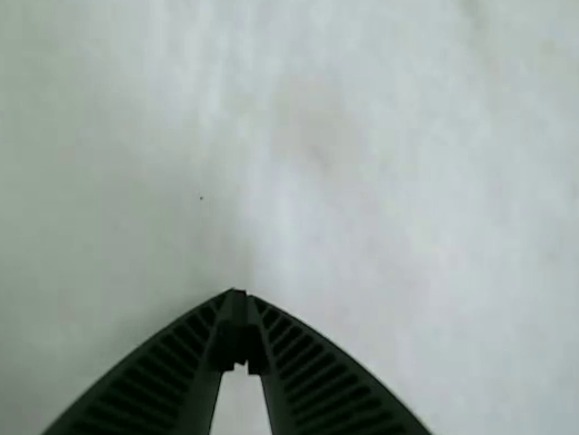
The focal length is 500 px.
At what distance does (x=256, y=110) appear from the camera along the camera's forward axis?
0.125 meters

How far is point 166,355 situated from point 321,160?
0.192 feet

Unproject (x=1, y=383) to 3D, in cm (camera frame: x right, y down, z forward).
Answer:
(-8.1, 4.7, 13.8)

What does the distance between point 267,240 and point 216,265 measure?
0.015 meters

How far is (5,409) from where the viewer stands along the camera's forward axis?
5.46 inches

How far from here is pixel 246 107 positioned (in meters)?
0.125

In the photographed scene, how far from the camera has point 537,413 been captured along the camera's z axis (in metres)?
0.127

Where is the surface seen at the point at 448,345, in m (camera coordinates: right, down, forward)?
(0.040, 0.032, 0.127)

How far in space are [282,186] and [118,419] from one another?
6.6 cm

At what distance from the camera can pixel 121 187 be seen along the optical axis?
12.9 cm

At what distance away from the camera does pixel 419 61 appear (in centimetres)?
12.1

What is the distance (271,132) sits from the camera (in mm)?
125

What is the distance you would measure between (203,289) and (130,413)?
4.7 centimetres

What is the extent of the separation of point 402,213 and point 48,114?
94mm

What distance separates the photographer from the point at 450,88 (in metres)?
0.121

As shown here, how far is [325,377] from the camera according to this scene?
9.7 cm

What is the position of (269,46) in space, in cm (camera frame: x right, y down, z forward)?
(-0.5, -4.1, 12.3)
